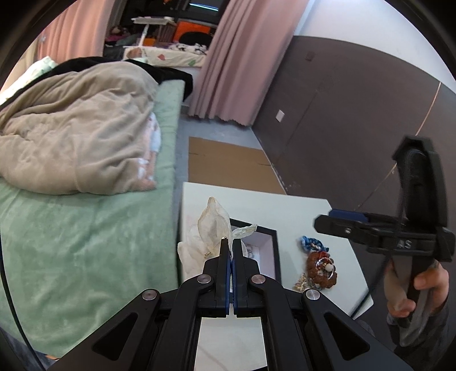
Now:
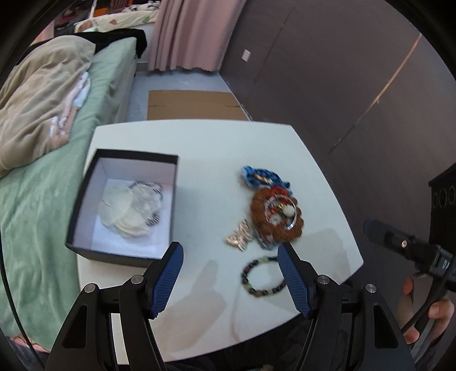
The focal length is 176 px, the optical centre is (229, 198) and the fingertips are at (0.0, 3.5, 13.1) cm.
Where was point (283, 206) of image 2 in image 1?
[326, 264]
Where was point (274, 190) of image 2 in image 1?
[321, 254]
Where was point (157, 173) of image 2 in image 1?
[254, 239]
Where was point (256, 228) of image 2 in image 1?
[311, 279]
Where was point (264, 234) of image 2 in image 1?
[315, 283]
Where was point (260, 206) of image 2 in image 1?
[314, 264]
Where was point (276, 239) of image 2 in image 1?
[322, 286]
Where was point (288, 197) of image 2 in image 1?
[328, 258]
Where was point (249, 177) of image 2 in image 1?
[307, 245]
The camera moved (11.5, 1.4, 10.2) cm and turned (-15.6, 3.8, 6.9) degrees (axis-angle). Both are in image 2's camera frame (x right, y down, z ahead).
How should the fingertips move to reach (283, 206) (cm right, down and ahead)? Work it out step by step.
Match in image 1: (326, 264)
Lens distortion: too large to triangulate
Estimated depth ≈ 25.0 cm
Right of the camera ≈ 8.0 cm
Down from the camera ≈ 1.2 cm
From the fingertips = (right, down, depth) − fingertips = (8.0, 1.2, 25.0) − (0.0, 3.5, 13.1) = (8.0, -2.3, 11.9) cm
Would closing now pinch that exact spot? no
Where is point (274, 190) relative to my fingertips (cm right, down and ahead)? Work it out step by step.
Match in image 1: (321, 254)
Lens distortion: too large to triangulate
Estimated depth ≈ 25.4 cm
Right of the camera = (x − centre x) × depth / focal length = (274 − 229) × 25.4 / 176 = 6.5 cm
Down from the camera = (y − centre y) × depth / focal length = (190 − 198) × 25.4 / 176 = -1.2 cm
From the fingertips = (right, down, depth) − fingertips = (6.5, -1.2, 25.4) − (0.0, 3.5, 13.1) = (6.5, -4.7, 12.3) cm
Would closing now pinch that exact spot? no
